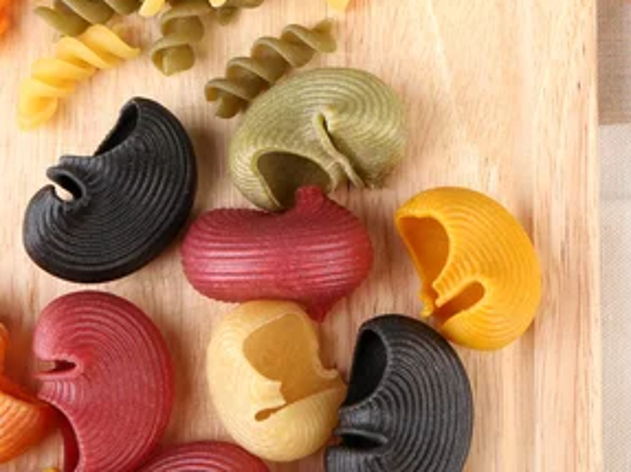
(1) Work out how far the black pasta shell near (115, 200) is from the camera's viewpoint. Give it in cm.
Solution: 40.8 centimeters
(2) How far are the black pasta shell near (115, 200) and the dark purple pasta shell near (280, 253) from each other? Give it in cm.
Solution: 3.6 centimeters
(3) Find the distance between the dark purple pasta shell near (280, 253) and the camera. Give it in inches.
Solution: 15.8 inches
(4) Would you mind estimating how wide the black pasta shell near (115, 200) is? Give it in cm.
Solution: 2.7 centimeters
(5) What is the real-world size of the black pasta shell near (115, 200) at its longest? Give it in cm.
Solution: 4.0 centimeters
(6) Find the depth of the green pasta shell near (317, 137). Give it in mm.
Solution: 408 millimeters
